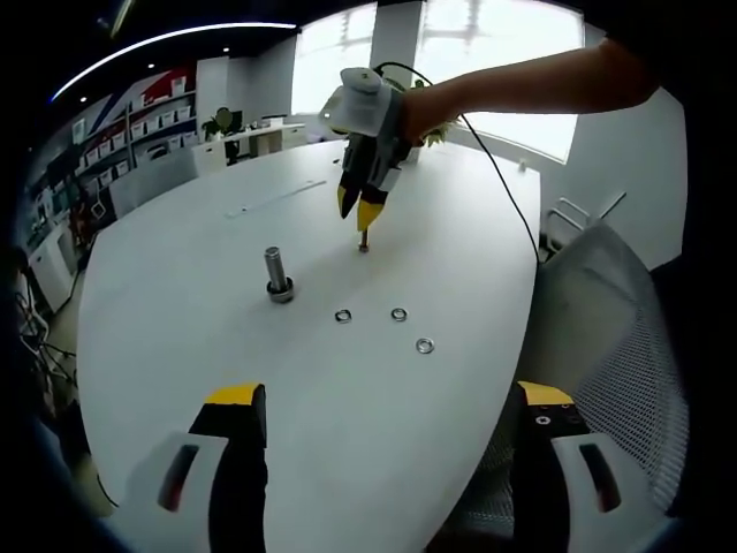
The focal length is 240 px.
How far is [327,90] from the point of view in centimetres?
252.6

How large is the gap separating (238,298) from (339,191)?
7.78 inches

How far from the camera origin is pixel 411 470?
5.88 inches

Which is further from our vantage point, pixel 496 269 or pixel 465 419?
pixel 496 269

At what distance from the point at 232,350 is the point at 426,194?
1.905ft

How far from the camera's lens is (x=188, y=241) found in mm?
373

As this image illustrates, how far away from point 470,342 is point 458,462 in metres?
0.134

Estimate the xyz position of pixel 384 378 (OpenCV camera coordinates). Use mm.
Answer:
(3, 90, 216)

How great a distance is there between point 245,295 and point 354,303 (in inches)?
5.64

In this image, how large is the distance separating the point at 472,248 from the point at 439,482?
1.212 feet

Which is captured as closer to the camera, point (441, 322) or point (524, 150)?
point (441, 322)

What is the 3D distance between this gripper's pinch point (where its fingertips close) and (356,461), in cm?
9.3

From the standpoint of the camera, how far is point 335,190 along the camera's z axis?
1.921ft

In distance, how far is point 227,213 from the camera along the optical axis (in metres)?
0.466

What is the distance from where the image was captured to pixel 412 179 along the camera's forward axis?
0.720 metres

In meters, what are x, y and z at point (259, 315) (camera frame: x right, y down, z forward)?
(-0.143, 0.039, 0.260)

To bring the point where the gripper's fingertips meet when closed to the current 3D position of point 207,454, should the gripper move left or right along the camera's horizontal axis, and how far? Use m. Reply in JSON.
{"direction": "left", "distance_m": 0.060}

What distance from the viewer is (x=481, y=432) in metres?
0.175

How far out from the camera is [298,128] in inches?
100.73

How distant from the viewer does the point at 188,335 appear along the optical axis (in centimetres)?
21.9

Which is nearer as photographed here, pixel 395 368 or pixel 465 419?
pixel 465 419

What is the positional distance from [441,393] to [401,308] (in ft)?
0.375

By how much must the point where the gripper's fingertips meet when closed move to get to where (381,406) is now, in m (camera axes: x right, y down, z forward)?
(-0.003, 0.050, 0.078)

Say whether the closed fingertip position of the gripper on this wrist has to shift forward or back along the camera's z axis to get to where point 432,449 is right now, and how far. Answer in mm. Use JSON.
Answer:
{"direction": "forward", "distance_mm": 48}

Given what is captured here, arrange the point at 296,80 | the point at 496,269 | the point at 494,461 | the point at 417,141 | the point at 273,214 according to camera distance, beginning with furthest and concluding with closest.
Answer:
the point at 296,80, the point at 273,214, the point at 496,269, the point at 417,141, the point at 494,461

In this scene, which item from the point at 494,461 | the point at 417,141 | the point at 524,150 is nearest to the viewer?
the point at 494,461

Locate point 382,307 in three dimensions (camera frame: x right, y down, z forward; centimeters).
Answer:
(0.2, 2.9, 28.8)
